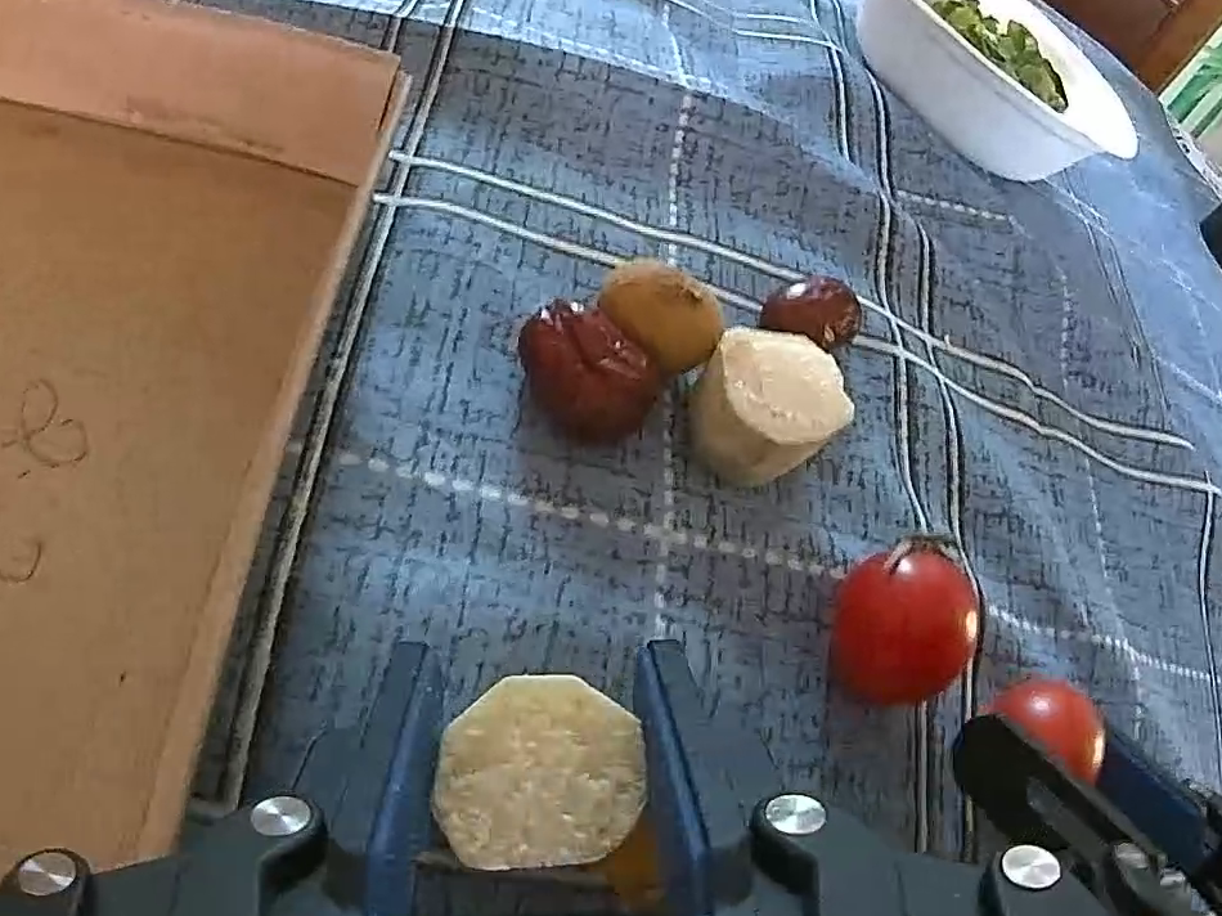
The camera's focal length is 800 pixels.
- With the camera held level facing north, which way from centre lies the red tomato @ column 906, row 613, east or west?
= east
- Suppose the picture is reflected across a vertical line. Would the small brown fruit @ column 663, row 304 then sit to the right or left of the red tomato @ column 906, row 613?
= right
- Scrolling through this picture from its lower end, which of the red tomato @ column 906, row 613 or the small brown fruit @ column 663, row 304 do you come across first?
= the red tomato
